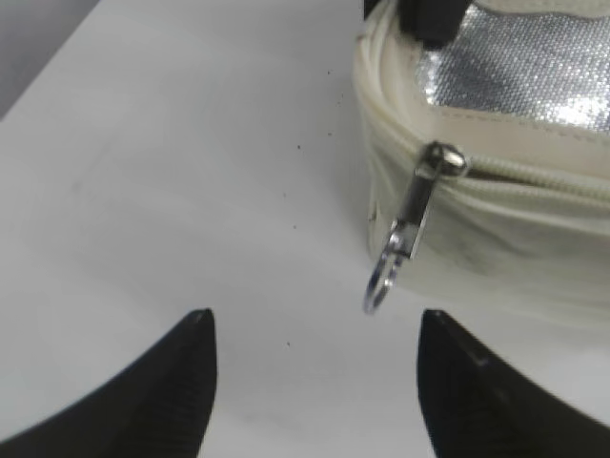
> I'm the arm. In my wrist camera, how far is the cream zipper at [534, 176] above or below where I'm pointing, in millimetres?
up: 43 millimetres
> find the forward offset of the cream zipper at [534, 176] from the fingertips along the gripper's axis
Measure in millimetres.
~12 millimetres
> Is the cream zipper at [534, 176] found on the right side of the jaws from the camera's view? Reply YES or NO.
YES
